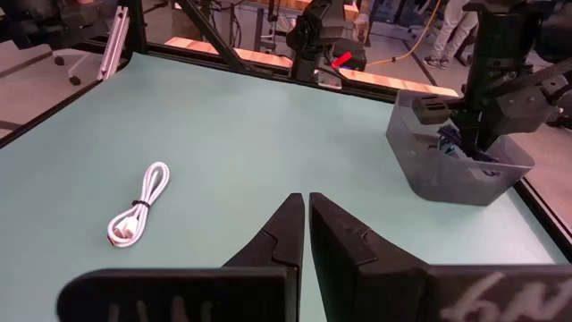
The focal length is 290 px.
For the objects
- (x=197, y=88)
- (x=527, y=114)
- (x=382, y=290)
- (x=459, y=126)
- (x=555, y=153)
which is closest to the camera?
(x=382, y=290)

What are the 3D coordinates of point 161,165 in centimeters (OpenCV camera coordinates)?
(-14.8, 0.7, 35.5)

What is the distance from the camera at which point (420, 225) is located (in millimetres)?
368

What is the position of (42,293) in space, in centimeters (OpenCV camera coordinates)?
(-20.3, 11.3, 24.4)

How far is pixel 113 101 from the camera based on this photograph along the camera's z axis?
1.588 ft

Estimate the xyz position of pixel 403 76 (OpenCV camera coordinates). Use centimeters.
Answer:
(128.7, -89.5, 311.8)

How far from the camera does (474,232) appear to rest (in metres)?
0.373

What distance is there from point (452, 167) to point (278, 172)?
223 mm

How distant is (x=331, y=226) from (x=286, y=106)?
0.483 m

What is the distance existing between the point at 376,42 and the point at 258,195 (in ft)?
13.963

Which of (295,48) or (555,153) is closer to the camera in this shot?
(295,48)

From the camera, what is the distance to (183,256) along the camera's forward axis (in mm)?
290

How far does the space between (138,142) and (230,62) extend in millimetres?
287

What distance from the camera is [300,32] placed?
55.8 centimetres

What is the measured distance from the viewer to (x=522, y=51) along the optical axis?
31.3 centimetres

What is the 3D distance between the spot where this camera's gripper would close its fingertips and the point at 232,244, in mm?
220

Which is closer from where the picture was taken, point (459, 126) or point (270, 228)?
point (270, 228)

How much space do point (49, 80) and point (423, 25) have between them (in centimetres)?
452.6

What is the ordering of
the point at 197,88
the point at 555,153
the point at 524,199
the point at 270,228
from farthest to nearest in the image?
the point at 555,153
the point at 197,88
the point at 524,199
the point at 270,228

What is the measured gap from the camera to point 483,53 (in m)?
0.331

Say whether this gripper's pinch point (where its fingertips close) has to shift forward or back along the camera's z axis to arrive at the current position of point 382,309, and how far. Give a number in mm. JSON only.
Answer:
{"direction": "back", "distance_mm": 61}

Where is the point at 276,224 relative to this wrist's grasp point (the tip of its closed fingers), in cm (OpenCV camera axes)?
(-1.2, -0.1, -3.1)

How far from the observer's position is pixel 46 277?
0.254 metres

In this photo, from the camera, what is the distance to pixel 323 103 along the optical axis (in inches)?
22.79

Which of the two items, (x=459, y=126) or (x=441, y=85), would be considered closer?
(x=459, y=126)

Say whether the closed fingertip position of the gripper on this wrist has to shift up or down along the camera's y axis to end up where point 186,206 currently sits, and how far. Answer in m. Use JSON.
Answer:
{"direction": "down", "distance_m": 0.035}

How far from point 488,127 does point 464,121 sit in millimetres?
30
